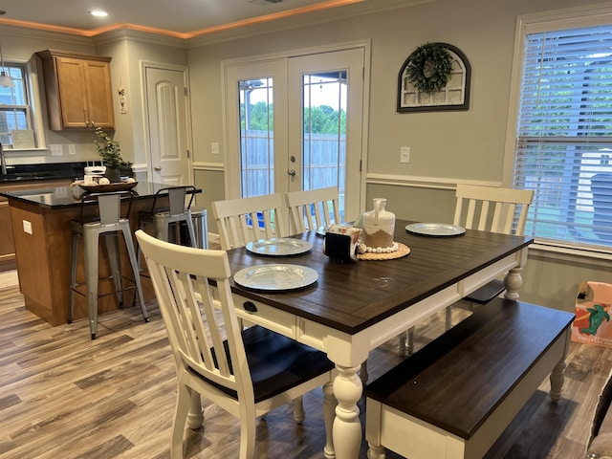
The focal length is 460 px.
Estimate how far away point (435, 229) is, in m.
2.508
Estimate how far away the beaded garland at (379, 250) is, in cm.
201.4
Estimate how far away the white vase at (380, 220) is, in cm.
200.6
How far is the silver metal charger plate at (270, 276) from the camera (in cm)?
168.9
